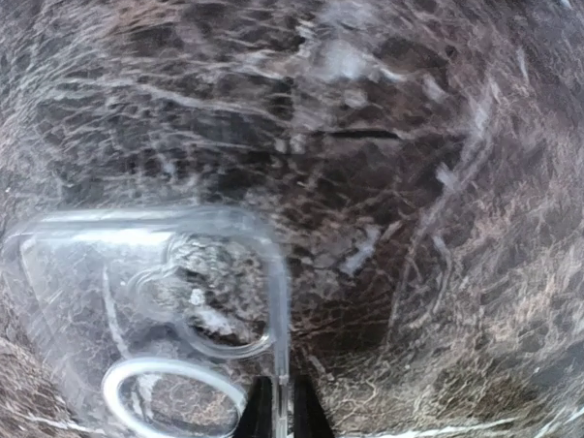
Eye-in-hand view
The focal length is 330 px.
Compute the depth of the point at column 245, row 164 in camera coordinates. Roughly 8.1cm.
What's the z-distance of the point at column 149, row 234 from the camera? 8.8cm.
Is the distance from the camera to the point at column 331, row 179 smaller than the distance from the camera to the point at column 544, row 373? Yes.
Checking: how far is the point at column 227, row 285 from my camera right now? It's roughly 9.2cm from the lens.
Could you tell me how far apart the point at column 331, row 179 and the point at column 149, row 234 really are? Looks like 5.2cm.
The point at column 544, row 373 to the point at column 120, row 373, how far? ~17.6cm
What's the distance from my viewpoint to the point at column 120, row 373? 10.6cm.
